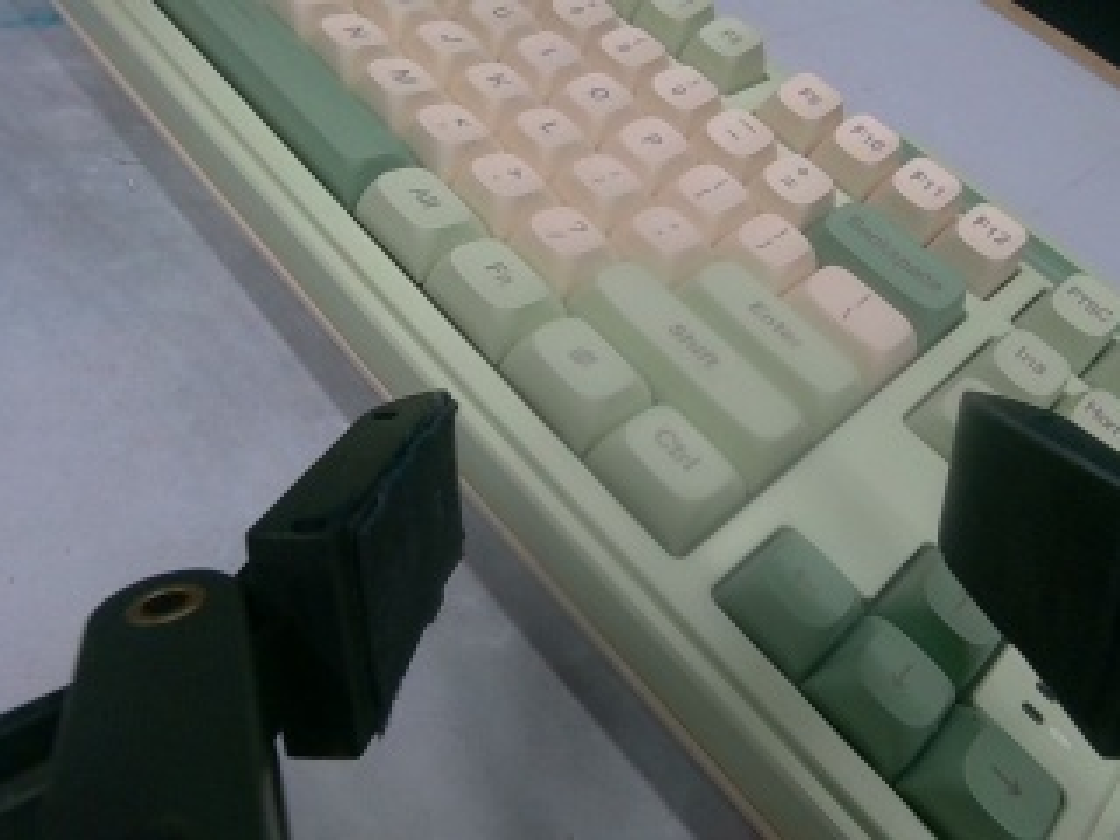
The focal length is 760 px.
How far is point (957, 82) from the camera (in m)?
0.32
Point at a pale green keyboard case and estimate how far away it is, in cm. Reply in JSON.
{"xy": [813, 481], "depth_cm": 13.6}
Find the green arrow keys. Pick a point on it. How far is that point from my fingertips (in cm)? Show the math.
Where the fingertips would meet: at (702, 464), depth ≈ 11.2 cm
Green arrow keys: at (855, 659), depth ≈ 11.2 cm
Ahead = object depth - fingertip depth = 11.2 - 11.2 = 0.0 cm
Right of the fingertips ≈ 2.3 cm
Down from the fingertips ≈ 2.9 cm
Straight-line distance = √(ahead² + right² + down²) = √(0.0² + 2.3² + 2.9²) = 3.7 cm
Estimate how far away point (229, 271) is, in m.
0.16
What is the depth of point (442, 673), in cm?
12.3
